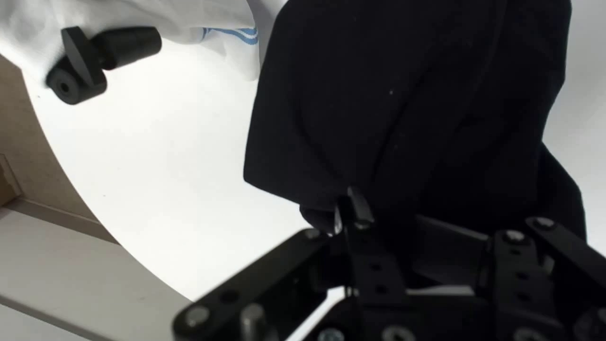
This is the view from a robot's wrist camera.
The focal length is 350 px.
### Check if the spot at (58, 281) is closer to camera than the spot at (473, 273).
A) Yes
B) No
B)

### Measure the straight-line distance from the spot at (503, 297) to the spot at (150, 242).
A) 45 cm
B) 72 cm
B)

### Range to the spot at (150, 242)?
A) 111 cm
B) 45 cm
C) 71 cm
C)

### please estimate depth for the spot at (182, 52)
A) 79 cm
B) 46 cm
B)

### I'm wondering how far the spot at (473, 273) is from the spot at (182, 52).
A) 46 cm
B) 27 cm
A)

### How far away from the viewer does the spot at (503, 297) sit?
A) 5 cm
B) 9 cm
B)

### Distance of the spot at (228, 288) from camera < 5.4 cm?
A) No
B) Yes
A)

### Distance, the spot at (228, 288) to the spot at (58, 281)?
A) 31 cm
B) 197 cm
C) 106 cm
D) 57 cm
B)

